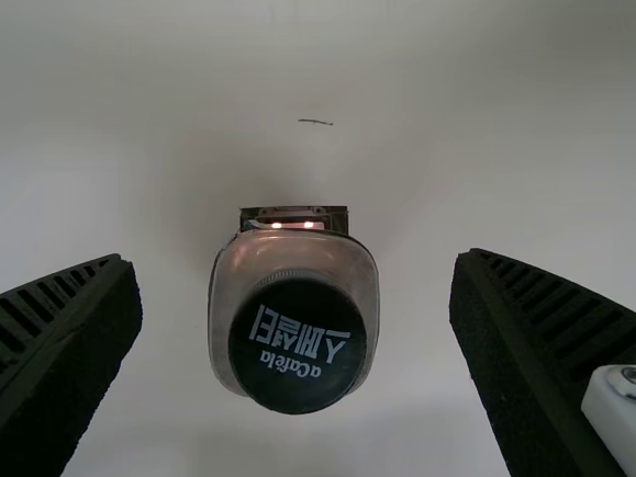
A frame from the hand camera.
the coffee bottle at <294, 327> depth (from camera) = 0.113m.
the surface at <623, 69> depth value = 0.295m.
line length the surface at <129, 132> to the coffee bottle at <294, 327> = 0.215m.
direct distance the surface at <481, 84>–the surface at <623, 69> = 0.106m.
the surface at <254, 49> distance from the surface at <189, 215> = 0.116m.
